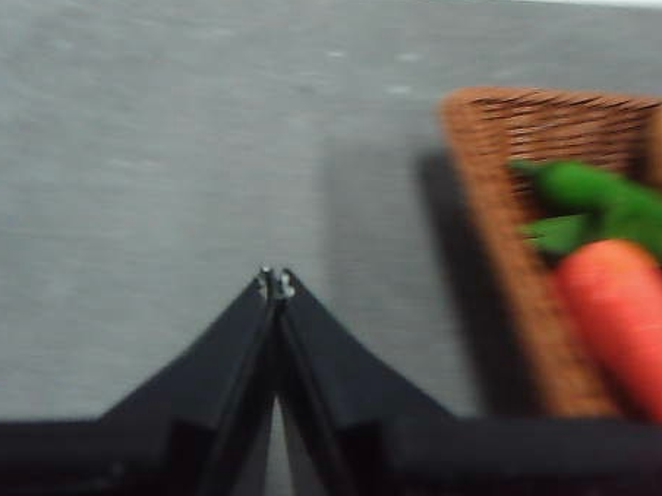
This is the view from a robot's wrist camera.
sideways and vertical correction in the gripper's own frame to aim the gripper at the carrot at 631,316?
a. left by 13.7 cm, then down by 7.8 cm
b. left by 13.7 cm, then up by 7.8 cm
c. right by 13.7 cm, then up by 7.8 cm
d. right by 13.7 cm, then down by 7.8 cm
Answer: d. right by 13.7 cm, then down by 7.8 cm
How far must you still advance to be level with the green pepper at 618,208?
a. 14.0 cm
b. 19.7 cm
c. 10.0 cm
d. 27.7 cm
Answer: b. 19.7 cm
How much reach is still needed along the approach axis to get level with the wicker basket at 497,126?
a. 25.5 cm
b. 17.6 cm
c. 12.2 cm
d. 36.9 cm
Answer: a. 25.5 cm
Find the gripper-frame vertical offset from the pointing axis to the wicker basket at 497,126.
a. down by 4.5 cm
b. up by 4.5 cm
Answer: a. down by 4.5 cm
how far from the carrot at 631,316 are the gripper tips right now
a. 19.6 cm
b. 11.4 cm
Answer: a. 19.6 cm
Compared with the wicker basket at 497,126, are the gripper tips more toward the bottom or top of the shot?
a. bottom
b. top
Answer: a. bottom
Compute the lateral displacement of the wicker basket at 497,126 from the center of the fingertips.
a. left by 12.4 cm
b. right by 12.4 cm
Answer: b. right by 12.4 cm
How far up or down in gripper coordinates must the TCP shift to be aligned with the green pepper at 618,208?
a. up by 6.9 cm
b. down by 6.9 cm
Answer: b. down by 6.9 cm
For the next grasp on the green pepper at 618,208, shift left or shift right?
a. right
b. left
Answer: a. right
